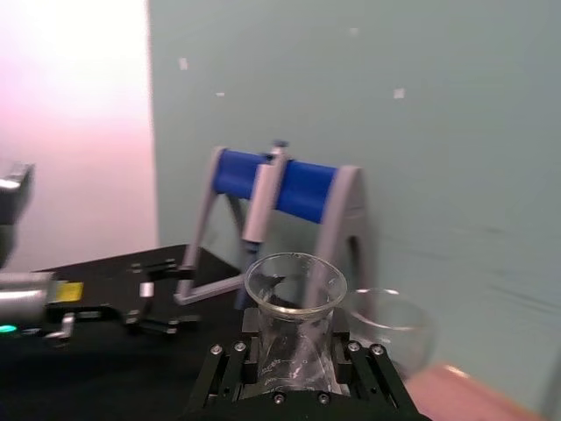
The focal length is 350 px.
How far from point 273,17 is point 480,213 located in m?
0.458

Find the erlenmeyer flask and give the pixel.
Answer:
(295, 309)

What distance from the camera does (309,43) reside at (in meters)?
0.527

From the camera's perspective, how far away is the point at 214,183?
57.9 centimetres

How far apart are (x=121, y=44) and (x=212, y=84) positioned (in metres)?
0.388

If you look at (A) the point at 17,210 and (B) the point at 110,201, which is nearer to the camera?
(A) the point at 17,210

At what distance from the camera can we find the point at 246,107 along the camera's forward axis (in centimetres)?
67.4

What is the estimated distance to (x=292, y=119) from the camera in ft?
1.897

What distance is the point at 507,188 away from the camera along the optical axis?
0.344 metres

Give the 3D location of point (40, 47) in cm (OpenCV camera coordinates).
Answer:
(-59.3, -40.7, 85.4)

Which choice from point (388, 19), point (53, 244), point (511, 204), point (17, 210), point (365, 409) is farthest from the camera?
point (53, 244)

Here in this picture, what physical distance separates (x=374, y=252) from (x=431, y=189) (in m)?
0.120

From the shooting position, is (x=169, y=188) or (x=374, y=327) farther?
(x=169, y=188)

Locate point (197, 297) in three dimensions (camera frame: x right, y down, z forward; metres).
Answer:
(-0.144, 0.156, 0.616)

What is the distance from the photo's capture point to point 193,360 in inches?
18.27

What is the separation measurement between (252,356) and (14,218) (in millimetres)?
252

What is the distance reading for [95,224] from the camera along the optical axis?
1.035 m

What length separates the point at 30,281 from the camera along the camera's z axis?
34.1 cm
